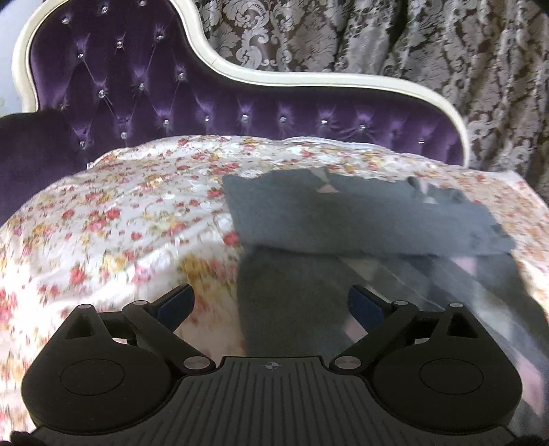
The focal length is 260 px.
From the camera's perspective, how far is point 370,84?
20.45 inches

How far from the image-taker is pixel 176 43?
44.9 centimetres

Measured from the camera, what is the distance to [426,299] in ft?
0.640

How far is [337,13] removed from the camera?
0.422 m

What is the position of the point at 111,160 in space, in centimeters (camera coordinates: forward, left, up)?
(45.7, 34.4, 14.7)

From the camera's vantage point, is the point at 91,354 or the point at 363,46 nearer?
the point at 91,354

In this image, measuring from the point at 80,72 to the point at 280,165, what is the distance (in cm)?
50.0

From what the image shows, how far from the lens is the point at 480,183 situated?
472 mm

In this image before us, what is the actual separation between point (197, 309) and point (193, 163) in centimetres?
29.8

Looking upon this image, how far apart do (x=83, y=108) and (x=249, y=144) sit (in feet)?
1.303

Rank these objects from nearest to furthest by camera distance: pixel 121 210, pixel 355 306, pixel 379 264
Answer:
pixel 355 306 < pixel 379 264 < pixel 121 210

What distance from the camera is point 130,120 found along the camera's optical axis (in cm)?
49.0

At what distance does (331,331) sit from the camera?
0.173 meters

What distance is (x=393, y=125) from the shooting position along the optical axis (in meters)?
0.544

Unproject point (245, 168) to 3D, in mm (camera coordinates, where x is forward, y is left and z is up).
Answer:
(406, 42, 97)

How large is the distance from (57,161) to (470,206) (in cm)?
78.6

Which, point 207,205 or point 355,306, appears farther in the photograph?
point 207,205

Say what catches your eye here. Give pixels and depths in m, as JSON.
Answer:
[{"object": "grey garment", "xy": [360, 220], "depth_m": 0.291}, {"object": "sofa", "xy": [137, 100], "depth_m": 0.473}]
